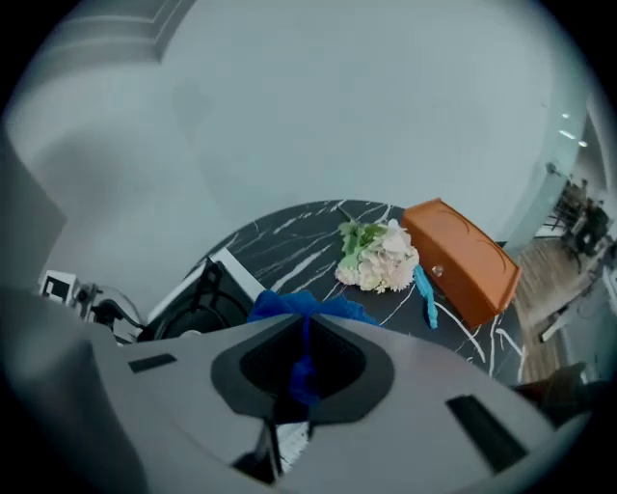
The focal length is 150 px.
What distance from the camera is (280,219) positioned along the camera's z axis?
43.1 cm

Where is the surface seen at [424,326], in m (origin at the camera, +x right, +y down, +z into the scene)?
(0.186, 0.131, 0.179)

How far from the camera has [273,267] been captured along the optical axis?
1.019 feet

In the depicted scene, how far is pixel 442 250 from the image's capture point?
0.197m

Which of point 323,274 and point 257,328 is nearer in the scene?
point 257,328

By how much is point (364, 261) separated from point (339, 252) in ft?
0.314

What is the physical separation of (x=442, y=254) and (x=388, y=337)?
22.7cm

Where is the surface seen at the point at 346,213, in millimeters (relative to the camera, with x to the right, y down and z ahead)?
(108, -89, 406)

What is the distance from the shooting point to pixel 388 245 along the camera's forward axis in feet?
0.639

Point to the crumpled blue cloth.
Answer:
(307, 312)

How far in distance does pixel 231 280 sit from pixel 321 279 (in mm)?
158

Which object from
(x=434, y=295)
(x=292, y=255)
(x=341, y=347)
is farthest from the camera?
(x=292, y=255)

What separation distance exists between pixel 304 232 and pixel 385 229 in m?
0.208

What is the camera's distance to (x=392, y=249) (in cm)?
19.3

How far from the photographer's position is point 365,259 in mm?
214

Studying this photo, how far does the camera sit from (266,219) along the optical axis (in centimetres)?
44.4

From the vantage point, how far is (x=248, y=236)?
15.68 inches

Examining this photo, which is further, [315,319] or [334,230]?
[334,230]
